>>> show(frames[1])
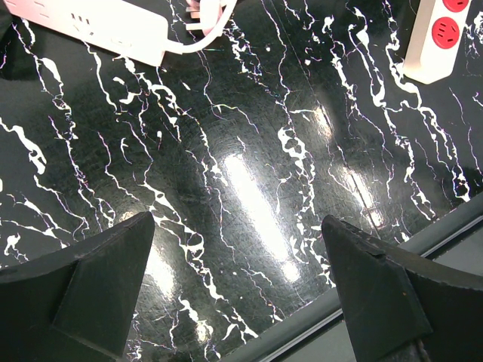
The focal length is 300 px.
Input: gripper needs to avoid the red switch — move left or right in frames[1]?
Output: Left
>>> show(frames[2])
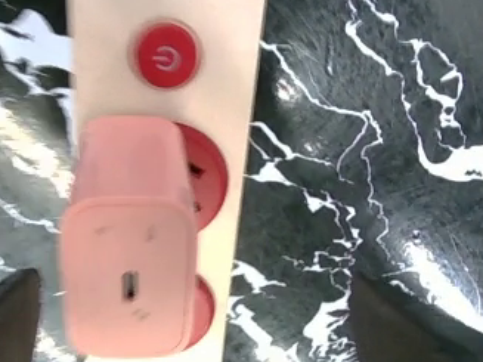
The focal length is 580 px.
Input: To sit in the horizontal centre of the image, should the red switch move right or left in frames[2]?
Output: Right
